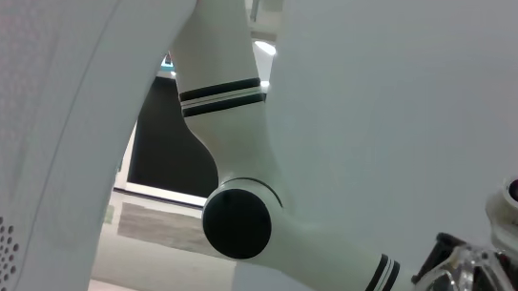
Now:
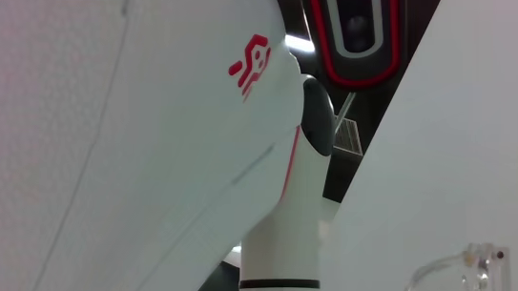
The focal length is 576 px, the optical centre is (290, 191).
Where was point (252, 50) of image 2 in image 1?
out of view
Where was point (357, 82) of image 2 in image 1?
out of view
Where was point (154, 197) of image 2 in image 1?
[34, 26]
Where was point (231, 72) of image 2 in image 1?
out of view
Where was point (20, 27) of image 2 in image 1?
out of view
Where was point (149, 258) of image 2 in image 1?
[62, 92]
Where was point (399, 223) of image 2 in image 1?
out of view
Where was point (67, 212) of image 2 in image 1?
out of view
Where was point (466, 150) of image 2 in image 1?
out of view
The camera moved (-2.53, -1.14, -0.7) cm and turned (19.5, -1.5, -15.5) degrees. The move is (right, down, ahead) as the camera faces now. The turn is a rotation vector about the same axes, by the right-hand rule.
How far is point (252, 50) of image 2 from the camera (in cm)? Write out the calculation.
In image 1: out of view, so can't triangulate
Depth by eye: about 26.1 cm
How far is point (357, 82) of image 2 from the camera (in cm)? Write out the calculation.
In image 1: out of view, so can't triangulate
Depth by eye: about 32.2 cm
